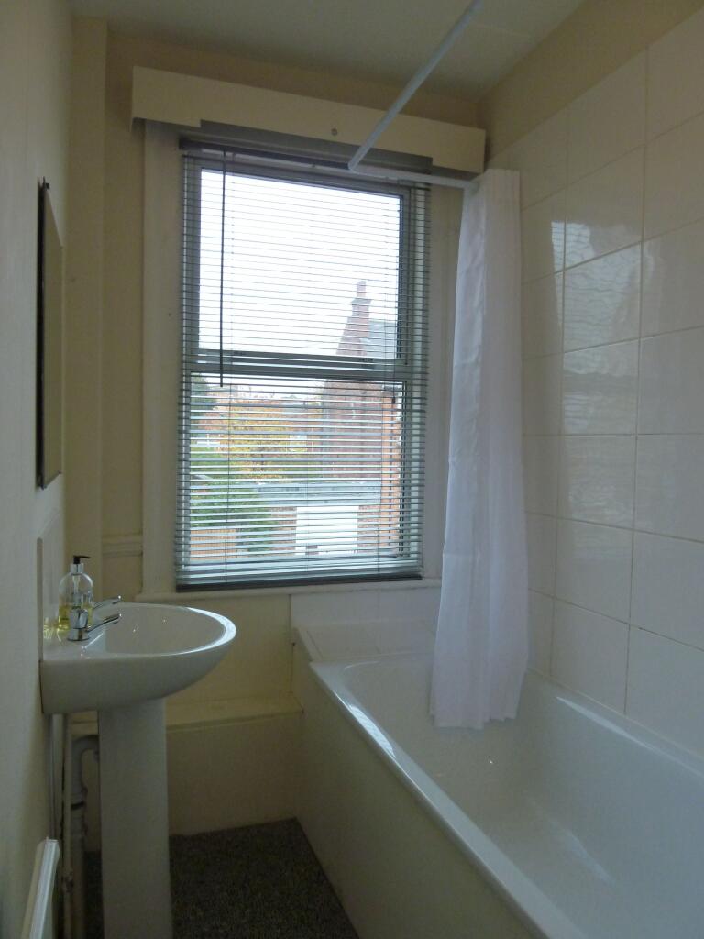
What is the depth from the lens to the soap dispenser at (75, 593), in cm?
162.7
